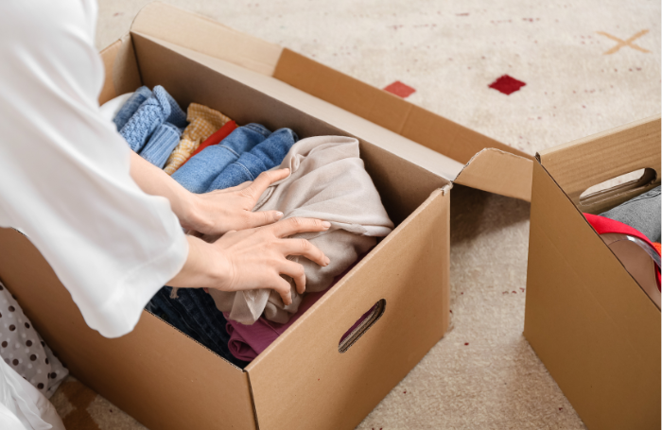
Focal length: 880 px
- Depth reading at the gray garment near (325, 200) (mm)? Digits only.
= 1120
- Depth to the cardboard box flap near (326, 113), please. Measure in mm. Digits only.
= 1291
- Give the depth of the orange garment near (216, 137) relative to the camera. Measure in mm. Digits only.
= 1320
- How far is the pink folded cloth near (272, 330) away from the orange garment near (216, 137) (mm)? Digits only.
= 368
